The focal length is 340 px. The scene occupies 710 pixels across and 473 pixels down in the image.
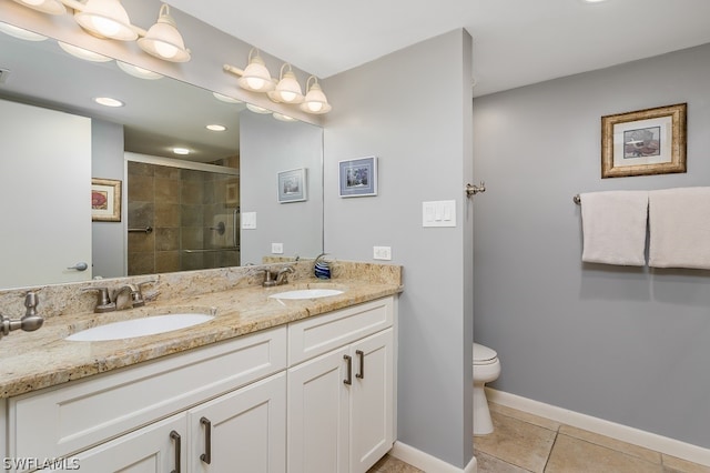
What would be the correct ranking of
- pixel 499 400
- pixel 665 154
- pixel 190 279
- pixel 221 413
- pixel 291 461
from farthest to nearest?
pixel 499 400
pixel 665 154
pixel 190 279
pixel 291 461
pixel 221 413

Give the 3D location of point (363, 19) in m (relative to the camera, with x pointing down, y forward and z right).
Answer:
(-1.03, 1.60, 0.04)

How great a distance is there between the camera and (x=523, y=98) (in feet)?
7.54

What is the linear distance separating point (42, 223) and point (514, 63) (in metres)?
2.44

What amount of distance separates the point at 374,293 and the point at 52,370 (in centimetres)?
117

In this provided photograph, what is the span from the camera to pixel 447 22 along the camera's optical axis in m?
1.61

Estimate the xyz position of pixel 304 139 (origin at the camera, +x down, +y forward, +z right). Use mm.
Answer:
(-625, 2158, -325)

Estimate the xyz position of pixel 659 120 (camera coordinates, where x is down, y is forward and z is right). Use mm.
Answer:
(-645, 1864, 1693)

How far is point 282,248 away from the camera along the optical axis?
6.84 ft

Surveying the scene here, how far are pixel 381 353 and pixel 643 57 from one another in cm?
221

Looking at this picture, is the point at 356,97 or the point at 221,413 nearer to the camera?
the point at 221,413

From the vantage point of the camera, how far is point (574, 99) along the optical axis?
2.11m

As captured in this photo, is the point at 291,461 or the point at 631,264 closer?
the point at 291,461

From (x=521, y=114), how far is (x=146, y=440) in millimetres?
2597

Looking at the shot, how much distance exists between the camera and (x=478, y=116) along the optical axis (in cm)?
249

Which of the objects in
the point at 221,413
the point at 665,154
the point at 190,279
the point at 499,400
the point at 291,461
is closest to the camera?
the point at 221,413

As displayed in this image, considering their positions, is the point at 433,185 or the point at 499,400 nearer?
the point at 433,185

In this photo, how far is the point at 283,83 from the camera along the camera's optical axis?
1.81 metres

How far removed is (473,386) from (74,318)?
1.91 metres

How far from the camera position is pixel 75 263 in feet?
4.25

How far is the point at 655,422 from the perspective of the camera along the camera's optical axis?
1882 mm

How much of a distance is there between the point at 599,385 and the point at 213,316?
2253mm

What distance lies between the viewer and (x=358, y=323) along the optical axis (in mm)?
1560
